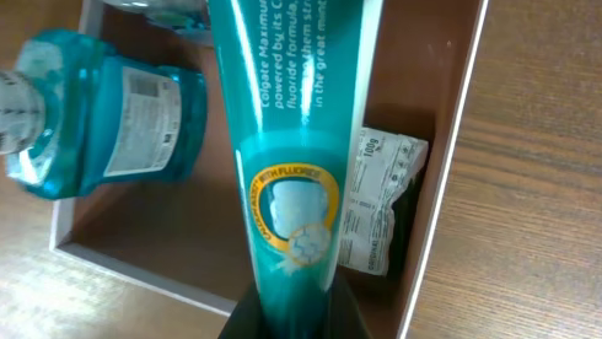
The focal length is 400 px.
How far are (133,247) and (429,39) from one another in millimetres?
227

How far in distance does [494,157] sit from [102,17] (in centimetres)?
24.2

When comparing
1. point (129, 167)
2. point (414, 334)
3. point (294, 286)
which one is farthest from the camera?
point (414, 334)

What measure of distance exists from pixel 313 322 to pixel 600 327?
0.806 ft

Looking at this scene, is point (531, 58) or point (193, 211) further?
point (193, 211)

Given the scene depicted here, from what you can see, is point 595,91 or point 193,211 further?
point 193,211

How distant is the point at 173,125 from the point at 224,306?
4.46 inches

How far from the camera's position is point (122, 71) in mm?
193

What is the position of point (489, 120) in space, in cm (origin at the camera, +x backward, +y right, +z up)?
(-24.8, 11.4, 3.0)

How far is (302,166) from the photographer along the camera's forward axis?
0.203 feet

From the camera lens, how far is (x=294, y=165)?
62 mm

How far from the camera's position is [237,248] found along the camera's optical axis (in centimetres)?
28.6

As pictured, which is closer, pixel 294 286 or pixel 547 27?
pixel 294 286

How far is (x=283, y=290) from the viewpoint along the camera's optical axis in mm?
73

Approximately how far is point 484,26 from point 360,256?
15.8 centimetres

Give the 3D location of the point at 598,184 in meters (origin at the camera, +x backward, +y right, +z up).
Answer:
(-0.238, 0.170, -0.009)

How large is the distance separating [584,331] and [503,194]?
90 mm

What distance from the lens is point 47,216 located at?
1.080ft

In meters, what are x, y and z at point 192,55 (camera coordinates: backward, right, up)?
(-0.285, -0.080, 0.083)

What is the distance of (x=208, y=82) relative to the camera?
0.933 feet

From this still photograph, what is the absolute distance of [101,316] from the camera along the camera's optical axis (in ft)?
1.059

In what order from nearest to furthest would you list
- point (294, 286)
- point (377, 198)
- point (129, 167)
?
point (294, 286) → point (129, 167) → point (377, 198)

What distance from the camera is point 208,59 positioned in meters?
0.283
